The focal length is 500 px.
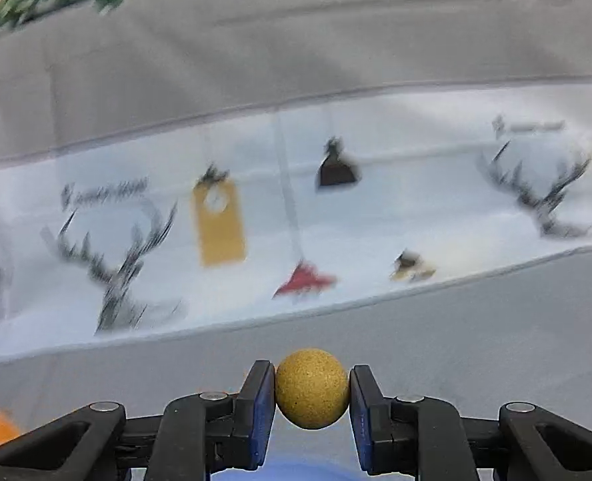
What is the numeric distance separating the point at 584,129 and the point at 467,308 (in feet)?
1.230

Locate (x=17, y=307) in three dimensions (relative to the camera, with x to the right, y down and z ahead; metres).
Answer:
(-0.405, 0.094, 0.641)

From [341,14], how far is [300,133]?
0.180m

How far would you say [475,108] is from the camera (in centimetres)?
65.3

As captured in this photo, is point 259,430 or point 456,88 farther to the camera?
point 456,88

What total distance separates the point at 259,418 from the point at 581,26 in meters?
0.794

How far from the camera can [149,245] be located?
26.44 inches

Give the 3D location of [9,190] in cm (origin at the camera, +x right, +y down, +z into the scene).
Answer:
(-41.2, -7.5, 63.2)

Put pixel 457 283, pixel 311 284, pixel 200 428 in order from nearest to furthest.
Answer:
pixel 200 428
pixel 457 283
pixel 311 284

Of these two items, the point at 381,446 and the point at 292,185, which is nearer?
the point at 381,446

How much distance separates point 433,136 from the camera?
2.159 ft

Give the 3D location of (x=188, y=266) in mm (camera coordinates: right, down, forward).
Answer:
(-146, 35, 666)

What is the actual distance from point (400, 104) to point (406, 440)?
616mm

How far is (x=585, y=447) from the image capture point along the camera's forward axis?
71mm

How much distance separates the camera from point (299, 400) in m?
0.128

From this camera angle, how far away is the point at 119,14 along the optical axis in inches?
25.27

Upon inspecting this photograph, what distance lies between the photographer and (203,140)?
2.169 feet

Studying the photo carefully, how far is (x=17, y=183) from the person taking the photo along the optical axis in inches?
25.05

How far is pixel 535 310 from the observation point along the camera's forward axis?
19.54 inches

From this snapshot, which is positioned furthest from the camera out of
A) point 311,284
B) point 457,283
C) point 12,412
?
point 311,284

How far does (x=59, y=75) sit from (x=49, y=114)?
59 mm

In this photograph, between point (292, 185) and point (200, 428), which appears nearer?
point (200, 428)

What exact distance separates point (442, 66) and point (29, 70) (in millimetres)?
603
